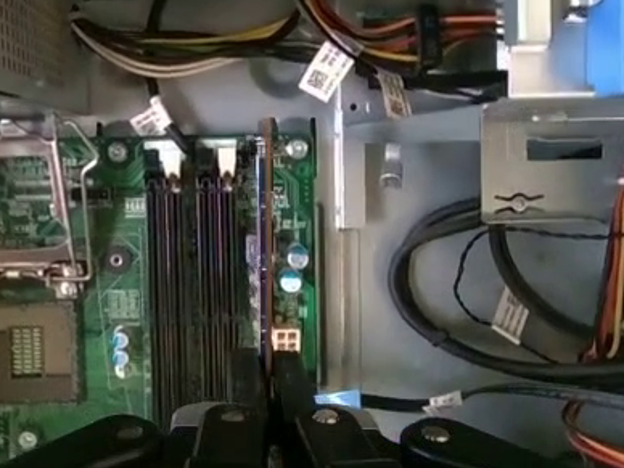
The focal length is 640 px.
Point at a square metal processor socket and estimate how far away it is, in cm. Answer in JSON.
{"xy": [20, 349], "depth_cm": 25.9}
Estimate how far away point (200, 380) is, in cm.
25.6
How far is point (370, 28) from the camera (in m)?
0.236
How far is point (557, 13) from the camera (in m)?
0.112
